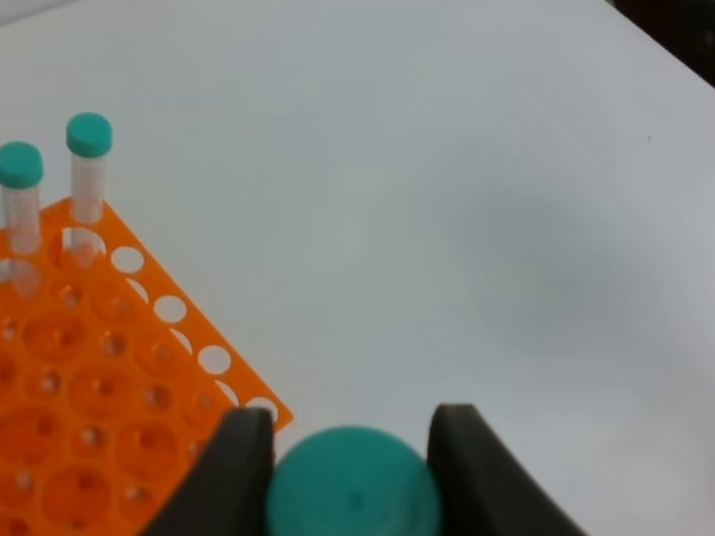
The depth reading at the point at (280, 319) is 0.496 m.
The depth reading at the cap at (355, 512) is 0.103 m.
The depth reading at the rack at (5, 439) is 0.399 m.
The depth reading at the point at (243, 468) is 0.102 m.
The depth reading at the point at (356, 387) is 0.486 m.
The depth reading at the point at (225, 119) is 0.574 m.
